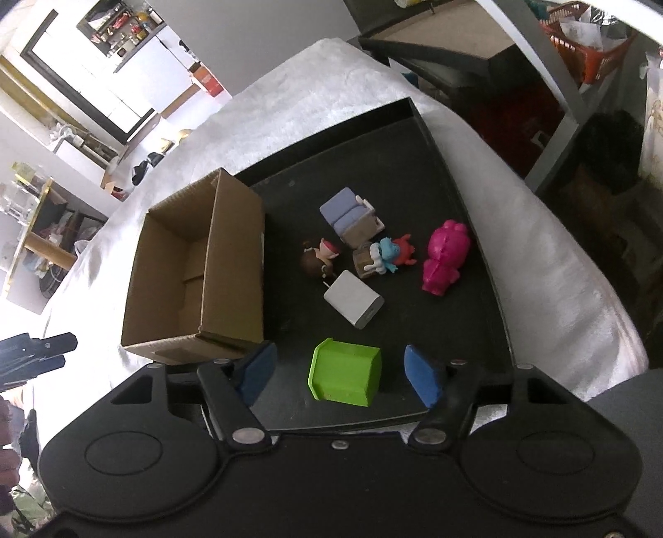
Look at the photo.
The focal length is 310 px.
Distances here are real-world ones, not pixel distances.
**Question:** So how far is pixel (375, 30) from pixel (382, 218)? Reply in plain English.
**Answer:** Pixel (382, 218) lies at a distance from pixel (375, 30) of about 51.9 centimeters.

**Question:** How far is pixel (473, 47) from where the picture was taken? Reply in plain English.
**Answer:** The estimated depth of pixel (473, 47) from the camera is 39.8 centimeters.

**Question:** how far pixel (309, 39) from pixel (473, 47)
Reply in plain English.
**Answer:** The actual distance between pixel (309, 39) and pixel (473, 47) is close to 127.6 centimeters.

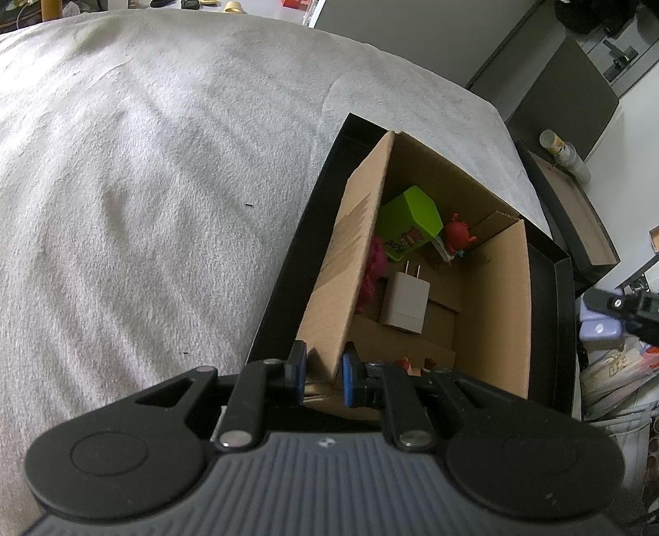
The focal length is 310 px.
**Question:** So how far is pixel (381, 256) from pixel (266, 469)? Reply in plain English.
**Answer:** Pixel (266, 469) lies at a distance from pixel (381, 256) of about 20.5 centimeters.

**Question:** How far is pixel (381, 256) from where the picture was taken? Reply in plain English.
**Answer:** The estimated depth of pixel (381, 256) from the camera is 24.0 centimeters.

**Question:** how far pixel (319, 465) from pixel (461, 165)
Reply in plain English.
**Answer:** The actual distance between pixel (319, 465) and pixel (461, 165) is close to 46.6 centimeters.

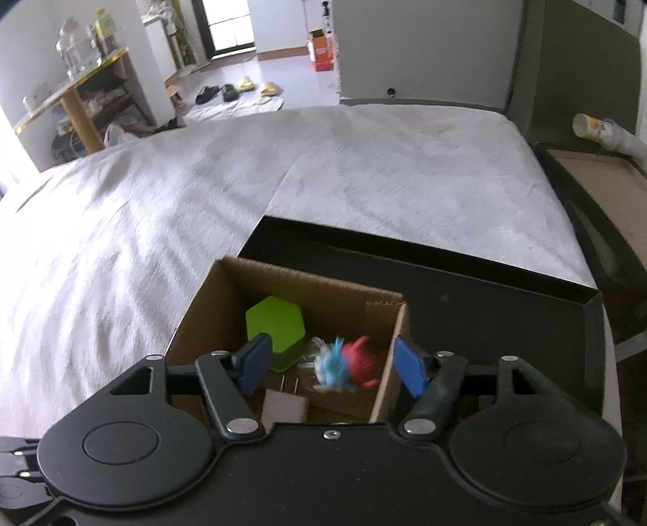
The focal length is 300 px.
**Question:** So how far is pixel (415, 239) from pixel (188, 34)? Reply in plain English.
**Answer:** Pixel (188, 34) lies at a distance from pixel (415, 239) of about 339.7 centimeters.

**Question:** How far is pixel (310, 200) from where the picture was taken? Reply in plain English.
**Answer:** The estimated depth of pixel (310, 200) from the camera is 40.5 centimeters.

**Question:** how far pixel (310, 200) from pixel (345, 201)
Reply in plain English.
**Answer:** The actual distance between pixel (310, 200) and pixel (345, 201) is close to 4.8 centimeters.

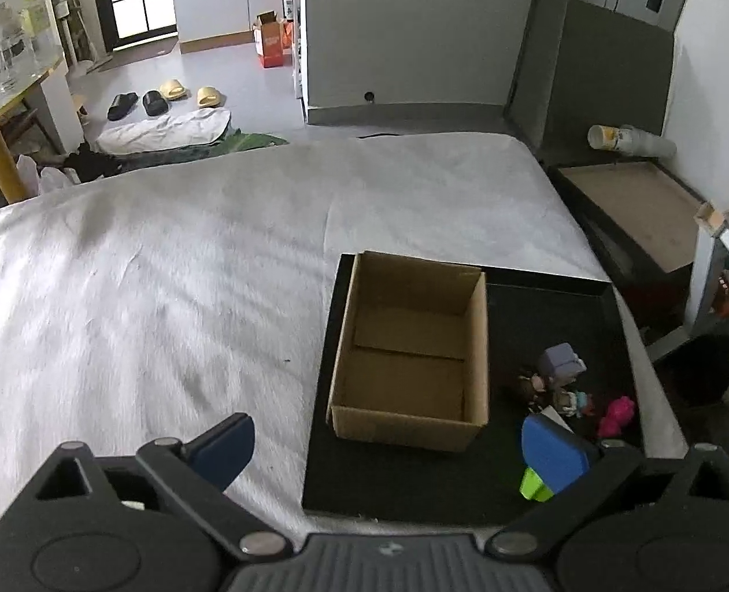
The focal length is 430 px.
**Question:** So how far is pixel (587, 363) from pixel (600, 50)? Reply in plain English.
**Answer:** Pixel (600, 50) lies at a distance from pixel (587, 363) of about 76.3 centimeters.

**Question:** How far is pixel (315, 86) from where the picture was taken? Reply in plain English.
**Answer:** The estimated depth of pixel (315, 86) from the camera is 161.7 centimeters.

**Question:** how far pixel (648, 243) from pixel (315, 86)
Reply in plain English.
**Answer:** The actual distance between pixel (648, 243) and pixel (315, 86) is close to 140.1 centimeters.

